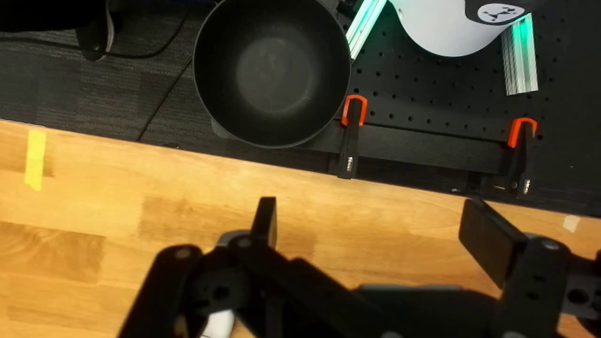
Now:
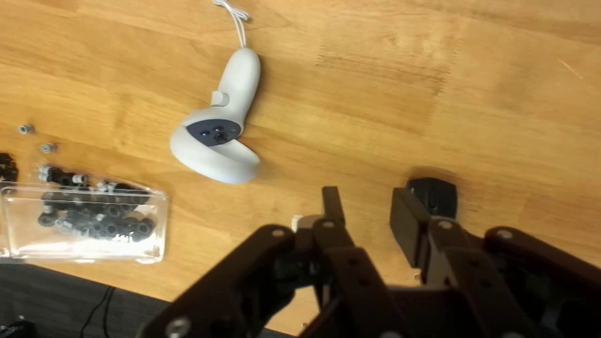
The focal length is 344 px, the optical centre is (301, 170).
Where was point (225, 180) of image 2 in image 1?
out of view
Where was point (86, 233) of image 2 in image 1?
out of view
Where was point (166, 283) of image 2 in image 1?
out of view
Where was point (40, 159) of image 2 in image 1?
out of view
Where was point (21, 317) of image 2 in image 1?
out of view
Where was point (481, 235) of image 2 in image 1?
on the gripper
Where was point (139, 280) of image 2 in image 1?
out of view
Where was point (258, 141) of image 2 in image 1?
out of view
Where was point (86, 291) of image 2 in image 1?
out of view
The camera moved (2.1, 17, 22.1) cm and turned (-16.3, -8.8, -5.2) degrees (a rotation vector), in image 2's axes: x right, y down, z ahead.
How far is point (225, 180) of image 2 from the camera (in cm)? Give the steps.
Same point in image 1: out of view, so can't triangulate
Estimated depth: about 33.4 cm
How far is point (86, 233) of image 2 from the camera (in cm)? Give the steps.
Same point in image 1: out of view, so can't triangulate
Estimated depth: about 45.3 cm
